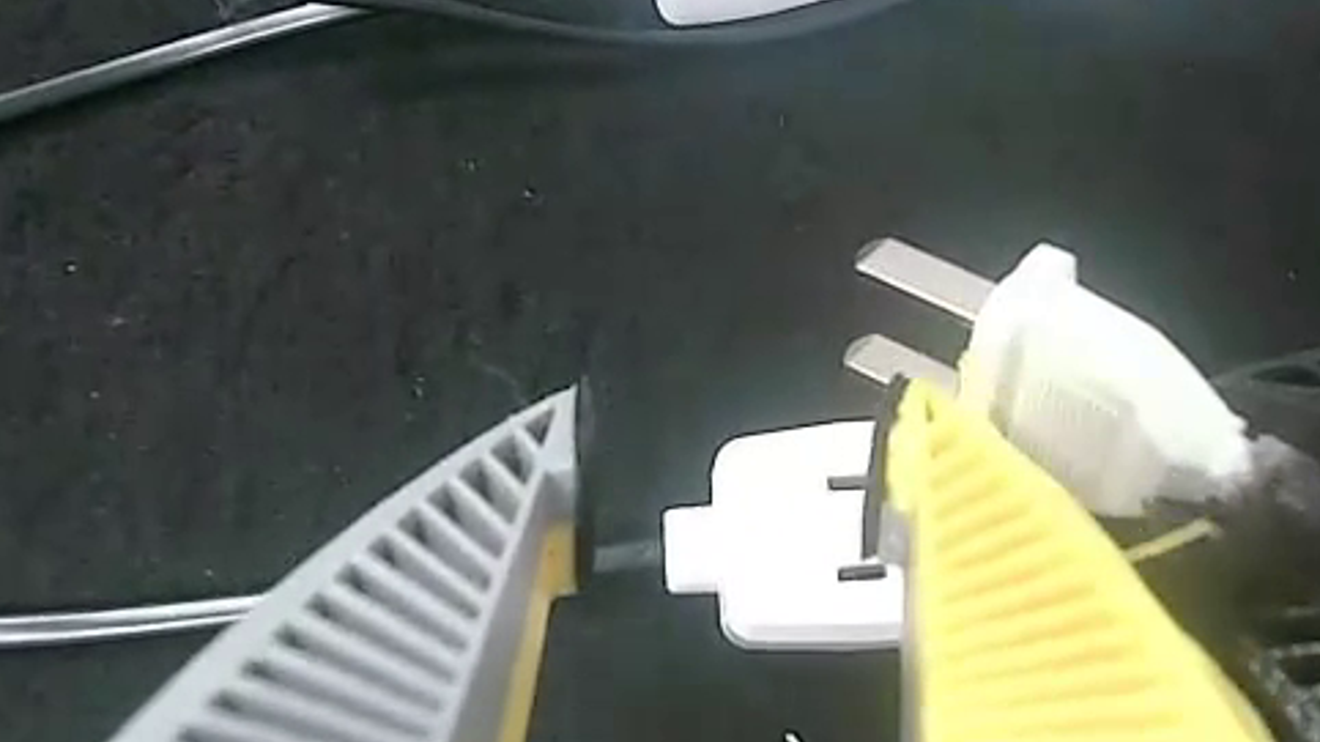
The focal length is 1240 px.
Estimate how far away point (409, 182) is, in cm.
19.7
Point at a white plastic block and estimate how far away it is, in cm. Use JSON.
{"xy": [773, 543], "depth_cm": 16.4}
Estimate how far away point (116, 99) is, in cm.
19.8
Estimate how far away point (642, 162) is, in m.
0.201
